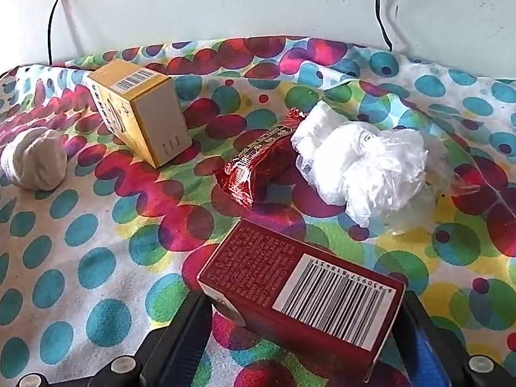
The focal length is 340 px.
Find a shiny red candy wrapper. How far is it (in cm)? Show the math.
Pixel: (255, 162)
Opposite edges: (253, 141), (283, 172)
Apparent size = √((283 − 253)² + (172 − 141)²) = 43 px
Actual size ≈ 2.3 cm
Depth = focal length × actual size ÷ apparent size = 340 × 2.3 ÷ 43 = 18.2 cm
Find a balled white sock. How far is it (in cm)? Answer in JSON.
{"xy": [35, 157], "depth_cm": 17.6}
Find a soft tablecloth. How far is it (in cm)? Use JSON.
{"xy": [41, 304], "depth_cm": 13.7}
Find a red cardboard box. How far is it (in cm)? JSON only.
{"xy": [302, 293], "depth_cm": 10.2}
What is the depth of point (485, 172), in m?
0.179
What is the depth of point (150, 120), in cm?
17.7
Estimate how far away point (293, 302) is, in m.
0.101
